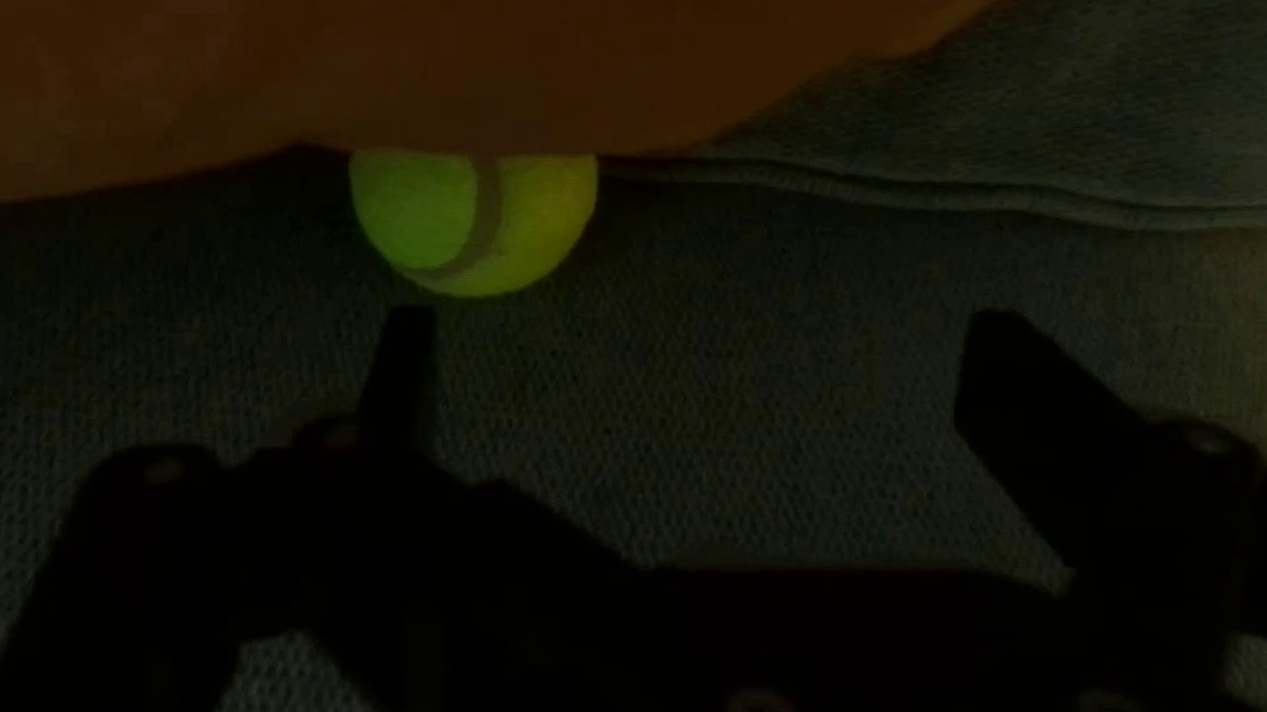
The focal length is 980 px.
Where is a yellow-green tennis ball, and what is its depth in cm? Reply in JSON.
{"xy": [472, 219], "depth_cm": 22.5}
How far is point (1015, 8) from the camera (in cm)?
22.4
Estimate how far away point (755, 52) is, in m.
0.141
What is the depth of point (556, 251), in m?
0.240
